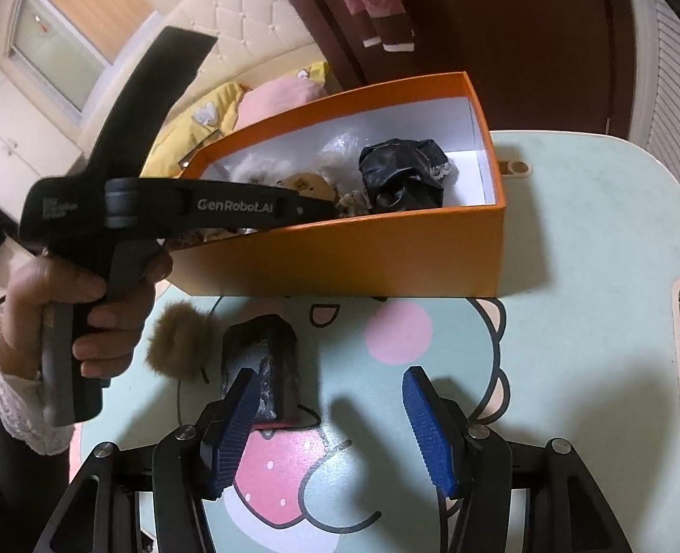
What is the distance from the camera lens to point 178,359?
17.2cm

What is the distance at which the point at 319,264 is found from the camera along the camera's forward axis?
149mm

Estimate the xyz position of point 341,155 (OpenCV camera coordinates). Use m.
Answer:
(0.002, -0.096, 0.223)

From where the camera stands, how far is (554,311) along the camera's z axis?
5.06 inches

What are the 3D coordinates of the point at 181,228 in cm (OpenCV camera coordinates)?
(-5.9, -1.9, 9.9)

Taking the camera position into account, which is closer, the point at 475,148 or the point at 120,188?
the point at 120,188

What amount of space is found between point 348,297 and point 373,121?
0.433 feet

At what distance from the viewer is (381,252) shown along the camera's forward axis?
5.09 inches

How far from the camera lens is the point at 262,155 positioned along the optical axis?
24.0 cm

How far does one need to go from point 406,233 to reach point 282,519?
0.152m

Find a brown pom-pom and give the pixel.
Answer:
(177,340)

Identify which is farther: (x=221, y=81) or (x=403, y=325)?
(x=221, y=81)

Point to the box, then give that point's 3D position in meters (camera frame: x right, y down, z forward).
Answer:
(380, 258), at (0.018, -0.008, 0.134)

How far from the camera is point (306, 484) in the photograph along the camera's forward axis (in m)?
0.123

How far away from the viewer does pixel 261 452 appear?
0.140 m

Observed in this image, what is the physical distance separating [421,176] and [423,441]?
0.132 metres

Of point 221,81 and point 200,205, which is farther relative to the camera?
point 221,81

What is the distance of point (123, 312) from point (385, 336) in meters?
0.135

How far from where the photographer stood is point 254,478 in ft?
0.433

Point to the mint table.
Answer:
(597, 258)
